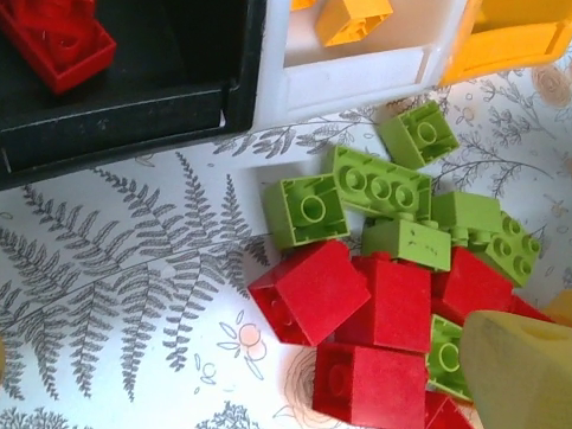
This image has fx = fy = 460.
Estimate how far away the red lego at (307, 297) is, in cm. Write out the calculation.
Real size: about 4.7 cm
Edges: (269, 323), (354, 266)
Size in the image = sqrt((354 - 269)^2 + (323 - 266)^2) = 102 px
Distance = focal length * real size / size in the image = 460 * 4.7 / 102 = 21.2 cm
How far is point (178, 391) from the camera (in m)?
0.199
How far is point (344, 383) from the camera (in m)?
0.202
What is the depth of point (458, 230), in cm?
24.0
